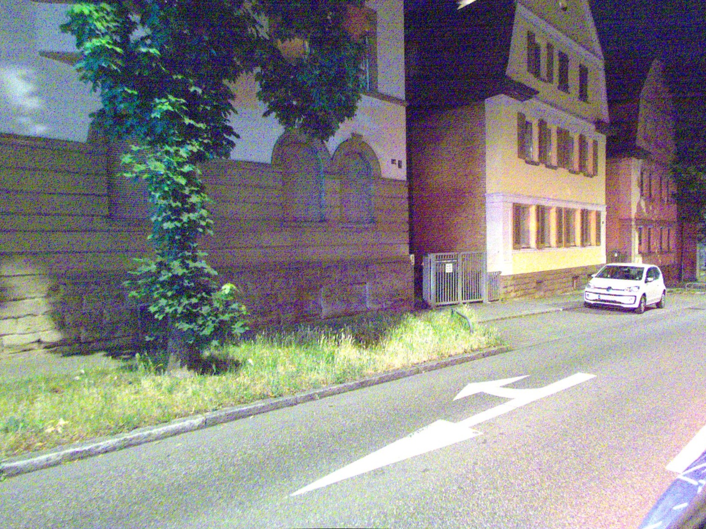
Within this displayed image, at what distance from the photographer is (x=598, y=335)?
29.9 feet

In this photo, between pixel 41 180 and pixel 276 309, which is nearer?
pixel 41 180

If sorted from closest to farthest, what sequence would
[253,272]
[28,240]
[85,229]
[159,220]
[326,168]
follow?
1. [159,220]
2. [28,240]
3. [85,229]
4. [253,272]
5. [326,168]

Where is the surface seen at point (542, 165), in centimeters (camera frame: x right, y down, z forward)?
(703, -357, 1646)

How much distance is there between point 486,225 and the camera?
1527 centimetres

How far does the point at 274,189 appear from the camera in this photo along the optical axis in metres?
8.75

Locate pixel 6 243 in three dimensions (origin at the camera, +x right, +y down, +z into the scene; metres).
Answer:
(-4.79, -0.28, 5.92)

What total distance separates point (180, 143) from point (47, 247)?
3.03 m

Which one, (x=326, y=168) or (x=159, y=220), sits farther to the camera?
(x=326, y=168)

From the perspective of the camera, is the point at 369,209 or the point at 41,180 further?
the point at 369,209

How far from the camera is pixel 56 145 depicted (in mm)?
6281

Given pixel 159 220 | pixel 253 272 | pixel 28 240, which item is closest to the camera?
pixel 159 220

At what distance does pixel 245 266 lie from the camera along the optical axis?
8.35 metres

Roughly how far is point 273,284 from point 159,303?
13.3 ft

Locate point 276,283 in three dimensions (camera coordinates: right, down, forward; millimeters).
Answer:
(-1552, 373, 8791)

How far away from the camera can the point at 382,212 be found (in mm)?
10856

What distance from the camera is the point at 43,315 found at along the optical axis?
6197 millimetres

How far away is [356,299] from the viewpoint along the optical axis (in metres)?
10.4

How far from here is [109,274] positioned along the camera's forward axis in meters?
6.78

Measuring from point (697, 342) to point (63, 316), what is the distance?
1097 centimetres

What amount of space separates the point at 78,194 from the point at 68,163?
0.44 meters

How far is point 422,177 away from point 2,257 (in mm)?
13950

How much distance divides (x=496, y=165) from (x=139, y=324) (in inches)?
479
